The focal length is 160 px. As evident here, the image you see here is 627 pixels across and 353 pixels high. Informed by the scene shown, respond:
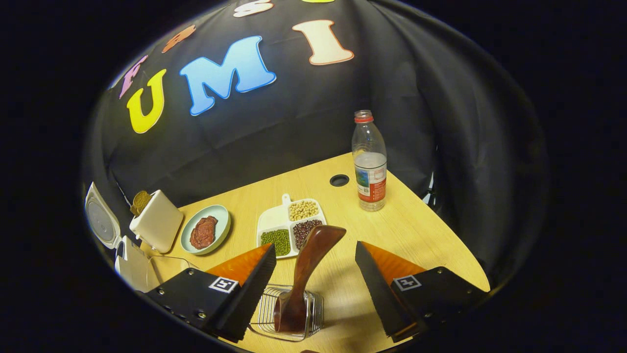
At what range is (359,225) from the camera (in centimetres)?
32.3

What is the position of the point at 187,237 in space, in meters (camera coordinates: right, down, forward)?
(-0.441, 0.223, 0.384)

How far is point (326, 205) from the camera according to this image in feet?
1.331

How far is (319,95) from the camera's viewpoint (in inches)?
21.21

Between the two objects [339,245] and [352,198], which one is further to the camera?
[352,198]

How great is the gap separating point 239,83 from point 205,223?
0.593 meters

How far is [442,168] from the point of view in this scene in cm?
52.0

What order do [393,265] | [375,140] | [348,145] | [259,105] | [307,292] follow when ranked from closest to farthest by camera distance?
[393,265] < [307,292] < [375,140] < [259,105] < [348,145]

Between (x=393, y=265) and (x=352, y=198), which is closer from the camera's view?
(x=393, y=265)

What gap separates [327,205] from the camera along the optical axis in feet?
1.327

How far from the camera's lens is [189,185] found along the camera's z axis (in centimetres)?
61.7

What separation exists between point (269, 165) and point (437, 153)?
2.408 ft

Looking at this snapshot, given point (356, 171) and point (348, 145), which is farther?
point (348, 145)

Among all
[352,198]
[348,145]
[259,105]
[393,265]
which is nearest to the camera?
[393,265]

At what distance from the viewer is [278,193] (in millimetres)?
518

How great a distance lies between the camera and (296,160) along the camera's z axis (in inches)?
26.27

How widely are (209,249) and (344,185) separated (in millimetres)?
449

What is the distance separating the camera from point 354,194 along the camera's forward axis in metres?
0.413

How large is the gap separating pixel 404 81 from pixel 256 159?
71.5 cm

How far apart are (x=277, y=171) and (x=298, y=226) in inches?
15.16

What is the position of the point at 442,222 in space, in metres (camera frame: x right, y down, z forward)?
(0.275, 0.102, 0.245)

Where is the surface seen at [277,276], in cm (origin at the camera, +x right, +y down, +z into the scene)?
(-7.6, 22.2, 26.2)

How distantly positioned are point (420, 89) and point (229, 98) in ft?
2.397
